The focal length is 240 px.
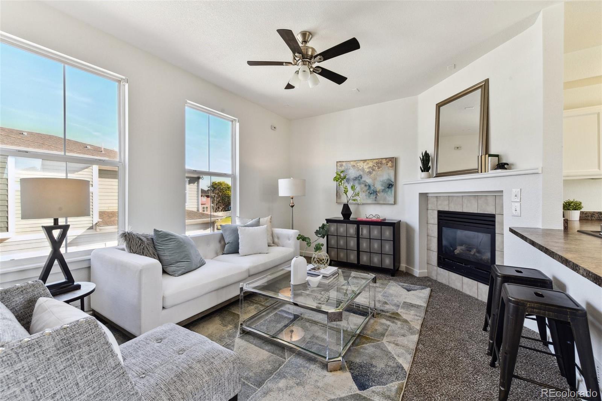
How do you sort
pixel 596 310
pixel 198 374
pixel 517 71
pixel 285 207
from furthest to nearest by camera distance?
pixel 285 207 → pixel 517 71 → pixel 596 310 → pixel 198 374

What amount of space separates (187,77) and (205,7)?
126cm

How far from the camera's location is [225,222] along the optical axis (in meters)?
3.73

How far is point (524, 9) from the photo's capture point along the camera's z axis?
2.08m

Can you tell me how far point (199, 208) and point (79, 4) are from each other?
7.37ft

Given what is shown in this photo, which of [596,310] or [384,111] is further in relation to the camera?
[384,111]

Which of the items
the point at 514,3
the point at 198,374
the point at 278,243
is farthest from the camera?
the point at 278,243

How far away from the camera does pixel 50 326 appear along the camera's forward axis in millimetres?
787

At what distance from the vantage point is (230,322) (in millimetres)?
2293

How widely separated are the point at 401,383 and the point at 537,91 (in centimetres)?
270

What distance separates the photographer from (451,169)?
3.20m

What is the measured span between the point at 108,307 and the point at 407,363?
7.96 feet

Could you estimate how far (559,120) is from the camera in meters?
2.10

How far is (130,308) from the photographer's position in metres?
1.86

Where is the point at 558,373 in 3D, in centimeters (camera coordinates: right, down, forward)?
(168, 113, 158)

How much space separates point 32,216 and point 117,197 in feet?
3.18

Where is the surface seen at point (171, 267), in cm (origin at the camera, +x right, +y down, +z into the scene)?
(-122, 63, 229)

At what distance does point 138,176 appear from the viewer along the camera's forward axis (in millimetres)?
2623

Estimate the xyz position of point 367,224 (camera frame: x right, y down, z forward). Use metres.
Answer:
(1.06, 0.38, 3.87)

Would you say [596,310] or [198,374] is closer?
[198,374]

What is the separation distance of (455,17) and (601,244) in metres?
2.05

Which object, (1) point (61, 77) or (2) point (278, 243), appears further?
(2) point (278, 243)

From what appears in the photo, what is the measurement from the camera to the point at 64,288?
1735 millimetres
